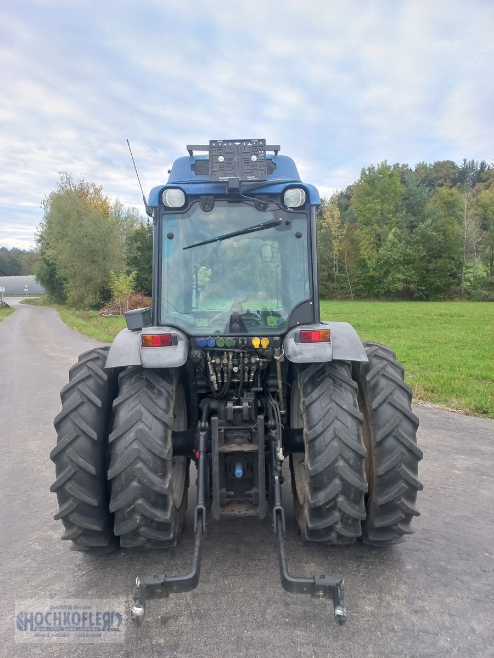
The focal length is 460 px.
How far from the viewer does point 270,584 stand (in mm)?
2873

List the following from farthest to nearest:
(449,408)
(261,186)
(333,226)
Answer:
(333,226) > (449,408) > (261,186)

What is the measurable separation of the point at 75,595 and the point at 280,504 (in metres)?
1.41

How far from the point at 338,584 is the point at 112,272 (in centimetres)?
3334

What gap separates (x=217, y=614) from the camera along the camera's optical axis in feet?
8.56

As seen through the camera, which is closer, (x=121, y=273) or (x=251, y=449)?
(x=251, y=449)

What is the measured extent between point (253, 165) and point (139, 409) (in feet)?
6.04

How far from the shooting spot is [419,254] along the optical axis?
1874 inches

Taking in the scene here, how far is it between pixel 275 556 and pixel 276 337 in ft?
4.99

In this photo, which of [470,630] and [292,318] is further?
[292,318]

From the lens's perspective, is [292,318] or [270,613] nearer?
[270,613]

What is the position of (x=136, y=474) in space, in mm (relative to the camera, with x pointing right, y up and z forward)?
(-654, -863, 2729)

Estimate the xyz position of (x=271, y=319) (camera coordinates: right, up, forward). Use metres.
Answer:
(0.18, 0.07, 3.37)

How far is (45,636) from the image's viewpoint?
2.53 metres

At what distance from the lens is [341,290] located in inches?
2010

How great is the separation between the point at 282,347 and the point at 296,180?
4.23 feet

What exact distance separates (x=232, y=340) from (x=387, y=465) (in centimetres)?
128

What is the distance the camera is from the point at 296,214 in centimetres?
335

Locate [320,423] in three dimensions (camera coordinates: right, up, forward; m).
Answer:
(0.45, -0.57, 2.78)

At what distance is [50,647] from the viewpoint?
2.44 meters

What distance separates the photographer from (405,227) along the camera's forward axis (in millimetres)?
54844

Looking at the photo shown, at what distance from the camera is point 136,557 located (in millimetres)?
3209

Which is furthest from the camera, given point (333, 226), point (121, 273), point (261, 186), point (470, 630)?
point (333, 226)
